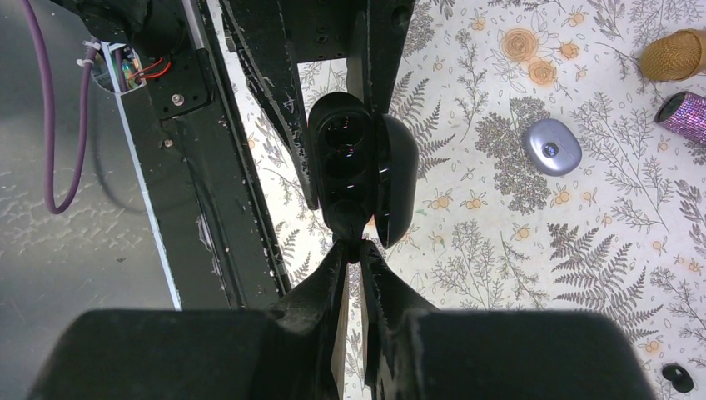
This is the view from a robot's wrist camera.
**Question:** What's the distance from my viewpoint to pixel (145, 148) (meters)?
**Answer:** It's roughly 0.440 meters from the lens.

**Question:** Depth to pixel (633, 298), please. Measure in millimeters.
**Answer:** Looks like 383 millimeters.

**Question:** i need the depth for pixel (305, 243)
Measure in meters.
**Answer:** 0.419 meters or so.

